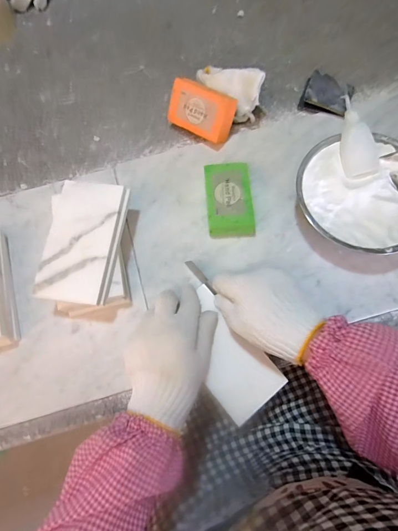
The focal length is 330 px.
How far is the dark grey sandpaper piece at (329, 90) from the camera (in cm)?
50.8
